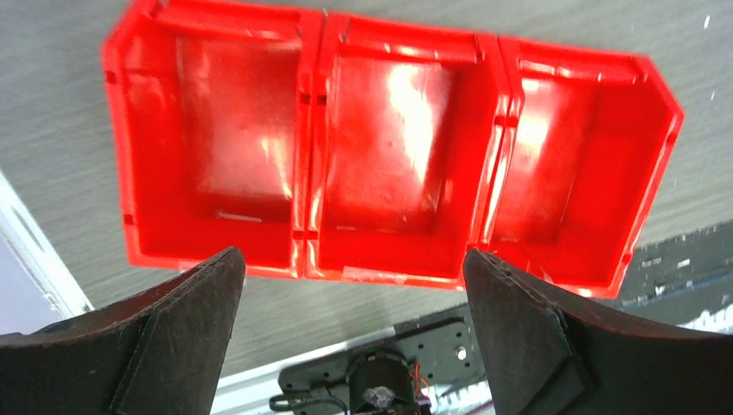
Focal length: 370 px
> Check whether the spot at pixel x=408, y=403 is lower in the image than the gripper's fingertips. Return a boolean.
True
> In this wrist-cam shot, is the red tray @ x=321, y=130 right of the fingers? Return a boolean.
False
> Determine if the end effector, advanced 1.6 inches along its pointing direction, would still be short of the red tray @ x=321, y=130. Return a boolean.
True
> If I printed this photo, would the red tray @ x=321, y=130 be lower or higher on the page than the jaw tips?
Higher
